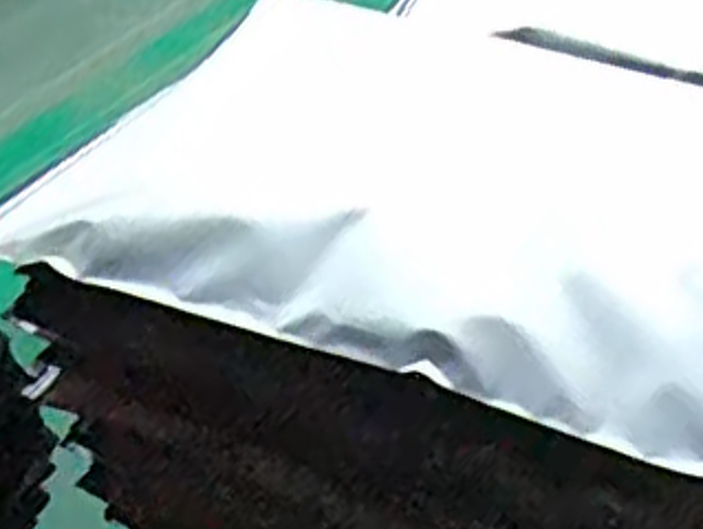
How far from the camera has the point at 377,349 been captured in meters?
0.445

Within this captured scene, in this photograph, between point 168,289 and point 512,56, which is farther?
point 512,56

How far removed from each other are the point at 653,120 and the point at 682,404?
207 mm

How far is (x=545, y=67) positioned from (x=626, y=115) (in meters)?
0.056

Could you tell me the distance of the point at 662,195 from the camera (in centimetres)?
54.0

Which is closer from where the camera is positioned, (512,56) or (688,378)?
(688,378)

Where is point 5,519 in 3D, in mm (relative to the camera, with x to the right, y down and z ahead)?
(-213, 157, 761)

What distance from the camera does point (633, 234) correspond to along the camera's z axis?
0.517m

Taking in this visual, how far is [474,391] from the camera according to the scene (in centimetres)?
42.8

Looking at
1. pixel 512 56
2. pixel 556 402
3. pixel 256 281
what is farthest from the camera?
pixel 512 56

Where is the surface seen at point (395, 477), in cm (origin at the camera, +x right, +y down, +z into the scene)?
(1.8, 8.6, 48.7)

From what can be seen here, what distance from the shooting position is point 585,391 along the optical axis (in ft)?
1.378

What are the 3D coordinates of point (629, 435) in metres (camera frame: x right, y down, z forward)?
(0.094, 0.058, 0.407)

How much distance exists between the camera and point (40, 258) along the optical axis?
512 mm

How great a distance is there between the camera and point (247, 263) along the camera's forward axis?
48.7cm

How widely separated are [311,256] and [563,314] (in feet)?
0.354

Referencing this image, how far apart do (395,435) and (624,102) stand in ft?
0.742

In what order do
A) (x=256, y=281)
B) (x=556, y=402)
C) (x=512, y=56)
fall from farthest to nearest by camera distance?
(x=512, y=56), (x=256, y=281), (x=556, y=402)

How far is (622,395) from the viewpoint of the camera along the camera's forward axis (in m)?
0.417

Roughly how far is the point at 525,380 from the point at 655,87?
0.235 meters

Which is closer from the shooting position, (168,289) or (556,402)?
(556,402)

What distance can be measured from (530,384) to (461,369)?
0.025 m

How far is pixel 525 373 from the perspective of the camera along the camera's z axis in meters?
0.428
